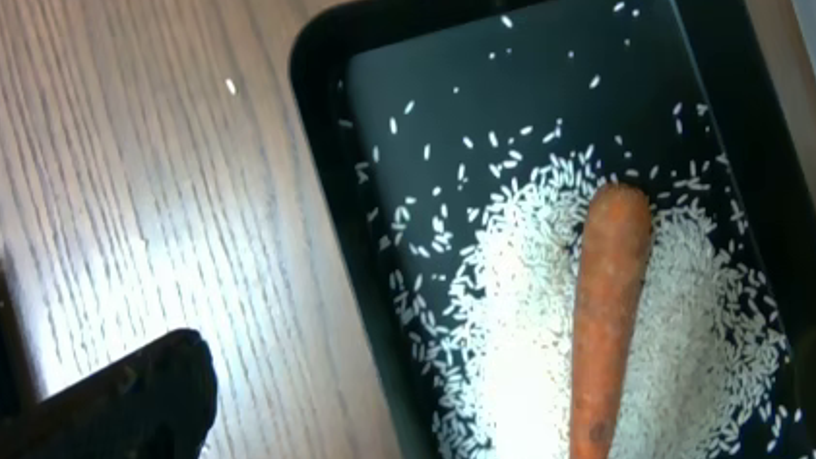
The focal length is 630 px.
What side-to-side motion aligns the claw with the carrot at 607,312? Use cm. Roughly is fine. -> Right 4 centimeters
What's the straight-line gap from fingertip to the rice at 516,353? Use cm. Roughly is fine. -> 19 centimeters
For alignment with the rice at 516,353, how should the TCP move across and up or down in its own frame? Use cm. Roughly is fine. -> Right 1 centimeter / down 13 centimeters
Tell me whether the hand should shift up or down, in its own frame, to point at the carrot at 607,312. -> Down
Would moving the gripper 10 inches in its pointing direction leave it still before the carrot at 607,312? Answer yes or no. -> No
